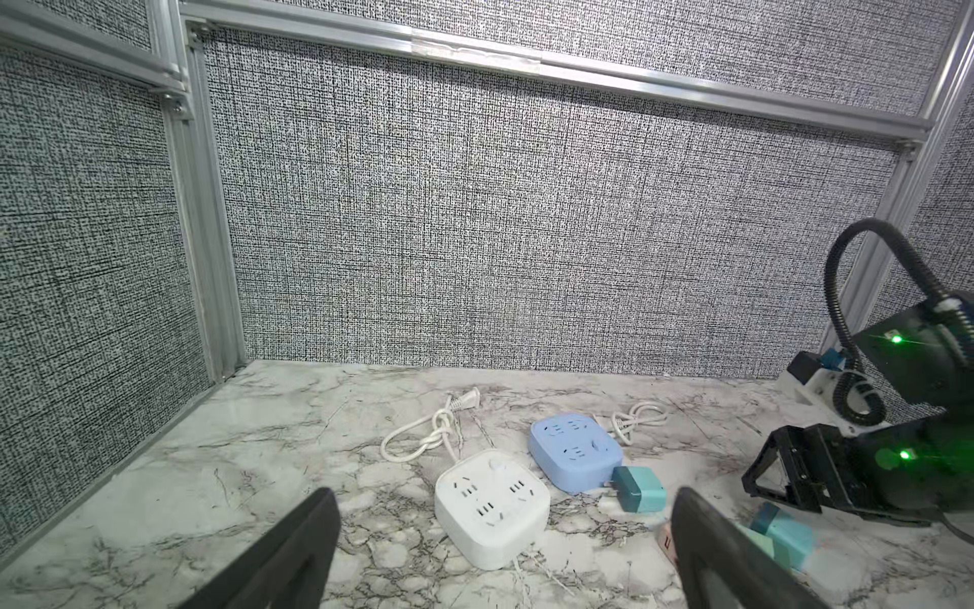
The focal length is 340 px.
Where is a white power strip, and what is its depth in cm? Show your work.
Position in the image: (492, 498)
Edges: (454, 465), (528, 545)
Size in pixels = sqrt((528 - 454)**2 + (545 - 465)**2) = 109 px
Physical size ~ 10.1 cm
Distance = focal length * physical size / size in pixels = 340 * 10.1 / 109 = 31.5 cm
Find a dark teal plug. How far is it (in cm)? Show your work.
Position in the image: (637, 485)
Edges: (616, 489), (664, 489)
Size in pixels = 664 - 616 = 48 px
Physical size ~ 5.1 cm
Distance = focal length * physical size / size in pixels = 340 * 5.1 / 48 = 36.1 cm
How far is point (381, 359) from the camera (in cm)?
64.5
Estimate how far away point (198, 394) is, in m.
0.559
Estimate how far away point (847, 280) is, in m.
0.709
